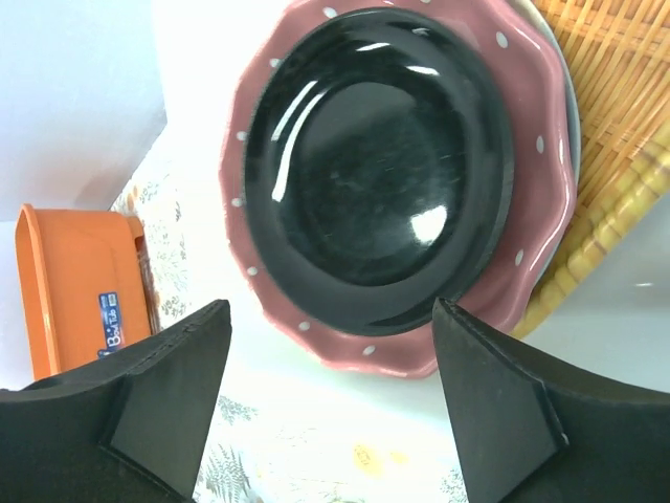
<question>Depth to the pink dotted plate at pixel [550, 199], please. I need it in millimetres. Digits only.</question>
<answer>156</answer>
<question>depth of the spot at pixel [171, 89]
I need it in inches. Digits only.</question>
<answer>11</answer>
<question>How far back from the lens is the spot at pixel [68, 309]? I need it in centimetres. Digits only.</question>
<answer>62</answer>
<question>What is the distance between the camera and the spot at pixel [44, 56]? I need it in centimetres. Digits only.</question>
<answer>43</answer>
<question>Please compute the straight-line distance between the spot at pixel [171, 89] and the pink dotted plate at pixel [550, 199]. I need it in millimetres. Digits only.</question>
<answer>258</answer>
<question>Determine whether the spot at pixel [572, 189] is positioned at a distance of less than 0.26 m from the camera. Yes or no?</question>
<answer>yes</answer>
